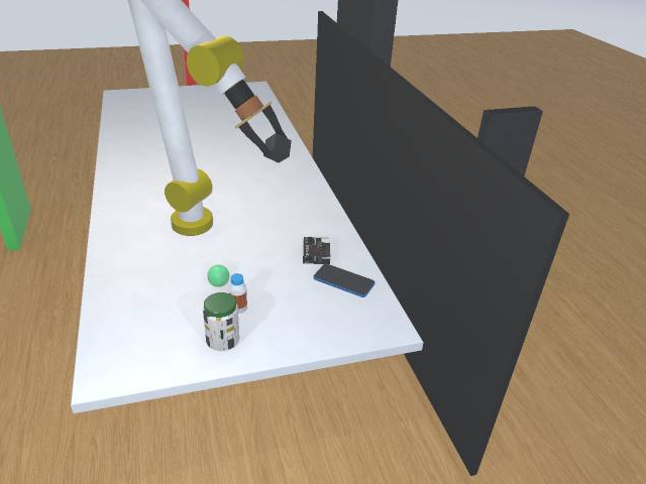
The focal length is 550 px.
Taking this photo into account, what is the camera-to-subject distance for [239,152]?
205.2 cm

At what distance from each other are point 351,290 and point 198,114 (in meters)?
1.30

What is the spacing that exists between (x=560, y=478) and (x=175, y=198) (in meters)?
1.43

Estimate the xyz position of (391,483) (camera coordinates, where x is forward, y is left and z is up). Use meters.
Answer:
(1.661, -0.204, -0.727)

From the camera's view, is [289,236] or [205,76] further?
[289,236]

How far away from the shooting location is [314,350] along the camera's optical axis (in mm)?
1242

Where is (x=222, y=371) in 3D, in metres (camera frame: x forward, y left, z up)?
(1.177, 0.216, -0.279)

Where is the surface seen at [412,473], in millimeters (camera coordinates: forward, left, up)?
(1692, -272, -709)

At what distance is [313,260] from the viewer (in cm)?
150.0

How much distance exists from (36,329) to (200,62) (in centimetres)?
141.3

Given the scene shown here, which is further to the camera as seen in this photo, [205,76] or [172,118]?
[172,118]

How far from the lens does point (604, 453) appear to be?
5.868 ft

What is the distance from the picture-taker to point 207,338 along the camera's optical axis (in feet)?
3.99

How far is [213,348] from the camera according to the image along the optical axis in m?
1.22

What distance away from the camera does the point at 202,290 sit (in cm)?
139.2

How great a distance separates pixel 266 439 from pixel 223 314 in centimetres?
76.9

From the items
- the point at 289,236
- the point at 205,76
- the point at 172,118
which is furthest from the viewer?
the point at 289,236

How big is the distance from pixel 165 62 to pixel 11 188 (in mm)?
1567

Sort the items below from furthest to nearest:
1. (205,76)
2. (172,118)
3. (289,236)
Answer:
(289,236)
(172,118)
(205,76)

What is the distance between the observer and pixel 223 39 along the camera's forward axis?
1.27 meters

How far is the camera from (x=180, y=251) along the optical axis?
1.52 metres

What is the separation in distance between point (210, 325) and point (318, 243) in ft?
1.52
